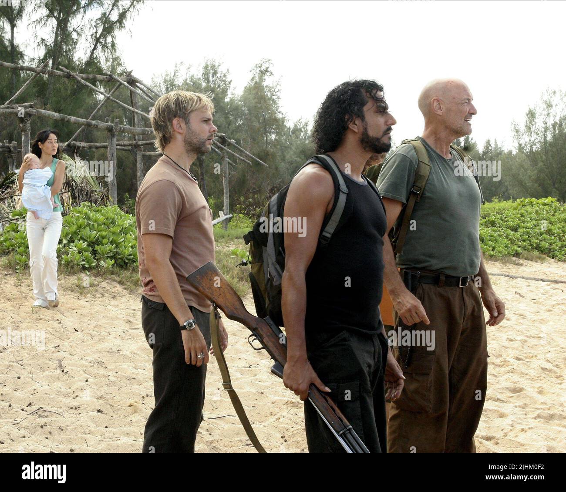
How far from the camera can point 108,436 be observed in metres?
4.09

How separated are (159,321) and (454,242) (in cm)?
166

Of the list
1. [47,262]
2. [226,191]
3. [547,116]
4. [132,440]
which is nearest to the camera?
[132,440]

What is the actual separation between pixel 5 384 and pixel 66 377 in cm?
51

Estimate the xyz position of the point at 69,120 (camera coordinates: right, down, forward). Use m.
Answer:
(-4.22, -2.48, 11.20)

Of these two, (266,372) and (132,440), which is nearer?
(132,440)

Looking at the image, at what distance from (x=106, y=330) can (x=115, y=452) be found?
9.78 feet

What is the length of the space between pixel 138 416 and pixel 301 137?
24398 mm

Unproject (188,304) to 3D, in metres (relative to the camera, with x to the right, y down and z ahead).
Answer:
(-0.45, 0.28, 2.68)

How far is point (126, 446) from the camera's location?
3.91 meters

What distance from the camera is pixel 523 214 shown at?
18.5 meters

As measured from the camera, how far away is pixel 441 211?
3170 millimetres

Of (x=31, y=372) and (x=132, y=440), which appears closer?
(x=132, y=440)

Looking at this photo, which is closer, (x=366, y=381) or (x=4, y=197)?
(x=366, y=381)

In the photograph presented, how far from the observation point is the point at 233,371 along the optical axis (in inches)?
231

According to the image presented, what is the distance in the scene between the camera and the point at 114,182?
12.0 m

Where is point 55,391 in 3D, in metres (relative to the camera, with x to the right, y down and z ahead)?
(-1.94, 1.24, 4.84)

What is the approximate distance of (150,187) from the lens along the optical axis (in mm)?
2627

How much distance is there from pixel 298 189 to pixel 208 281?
567mm

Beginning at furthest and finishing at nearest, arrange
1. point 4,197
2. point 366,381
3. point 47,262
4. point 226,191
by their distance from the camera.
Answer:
point 226,191 → point 4,197 → point 47,262 → point 366,381

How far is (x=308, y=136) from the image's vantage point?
28.7 m

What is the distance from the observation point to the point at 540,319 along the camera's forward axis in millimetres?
8703

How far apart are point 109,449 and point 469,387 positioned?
2.40 m
